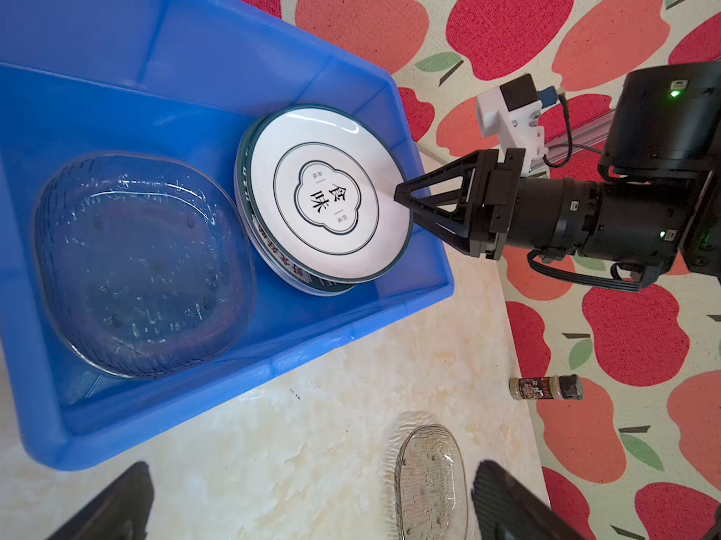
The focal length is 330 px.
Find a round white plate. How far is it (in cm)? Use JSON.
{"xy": [326, 174], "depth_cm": 34.9}
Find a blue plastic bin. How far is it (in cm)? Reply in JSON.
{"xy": [44, 82], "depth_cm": 22.9}
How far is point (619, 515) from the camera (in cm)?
61.3
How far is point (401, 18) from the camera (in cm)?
41.5
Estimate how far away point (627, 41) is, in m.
0.494
